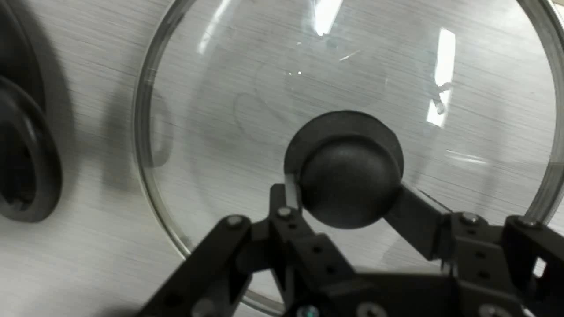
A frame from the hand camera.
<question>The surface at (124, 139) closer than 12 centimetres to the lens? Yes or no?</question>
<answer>No.</answer>
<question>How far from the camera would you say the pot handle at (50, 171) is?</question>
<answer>About 17 centimetres.</answer>
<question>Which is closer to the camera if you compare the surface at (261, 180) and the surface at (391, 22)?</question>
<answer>The surface at (391, 22).</answer>
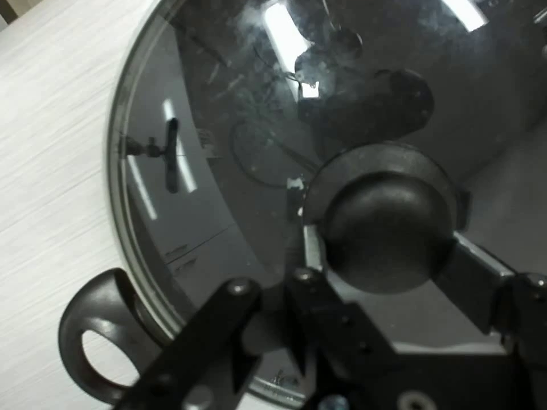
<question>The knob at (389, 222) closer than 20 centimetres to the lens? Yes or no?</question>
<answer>Yes.</answer>
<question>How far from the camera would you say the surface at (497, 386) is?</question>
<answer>About 9 centimetres.</answer>
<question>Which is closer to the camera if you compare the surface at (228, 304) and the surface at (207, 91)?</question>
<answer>The surface at (228, 304).</answer>
